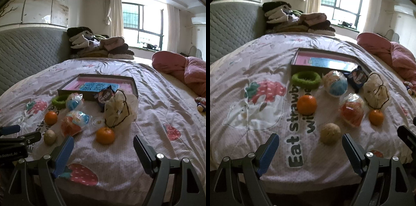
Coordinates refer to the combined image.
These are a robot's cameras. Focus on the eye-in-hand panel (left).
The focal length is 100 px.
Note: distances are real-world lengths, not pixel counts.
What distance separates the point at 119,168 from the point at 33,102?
0.380 m

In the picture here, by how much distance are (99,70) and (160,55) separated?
2.219 feet

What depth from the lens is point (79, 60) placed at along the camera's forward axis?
1.050m

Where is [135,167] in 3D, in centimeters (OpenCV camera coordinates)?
(6.1, 11.8, 14.3)

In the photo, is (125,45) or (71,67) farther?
(125,45)

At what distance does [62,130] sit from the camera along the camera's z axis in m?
0.192

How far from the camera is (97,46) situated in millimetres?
1356

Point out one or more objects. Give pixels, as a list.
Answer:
- grey quilted headboard [18, 52]
- small clear disc [98, 121]
- rumpled pink quilt [200, 79]

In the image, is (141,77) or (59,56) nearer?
(141,77)

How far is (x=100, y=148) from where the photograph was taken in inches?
7.13

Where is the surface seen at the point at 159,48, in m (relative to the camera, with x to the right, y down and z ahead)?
(1.877, -1.881, 2.530)

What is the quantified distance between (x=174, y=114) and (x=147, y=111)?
11.1 centimetres

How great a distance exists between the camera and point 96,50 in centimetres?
134.3

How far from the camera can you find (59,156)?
0.227 ft

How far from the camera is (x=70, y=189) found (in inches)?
4.57

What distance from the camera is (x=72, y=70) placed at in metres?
0.698

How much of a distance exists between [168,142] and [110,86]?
229mm
